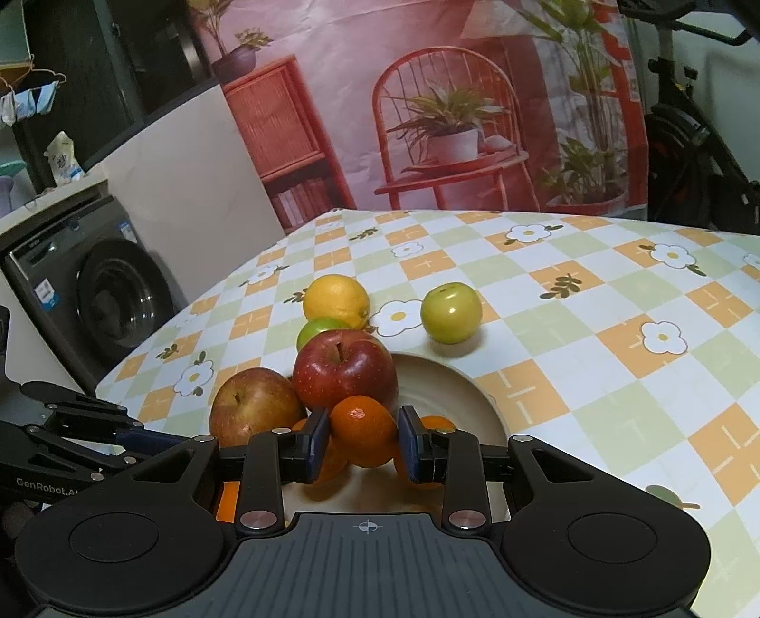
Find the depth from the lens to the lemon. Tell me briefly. Approximately 304 mm.
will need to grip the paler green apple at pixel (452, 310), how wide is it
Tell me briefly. roughly 47 mm
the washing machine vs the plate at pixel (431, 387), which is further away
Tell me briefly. Looks like the washing machine.
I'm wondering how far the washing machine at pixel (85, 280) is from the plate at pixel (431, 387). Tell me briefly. About 1124 mm apart.
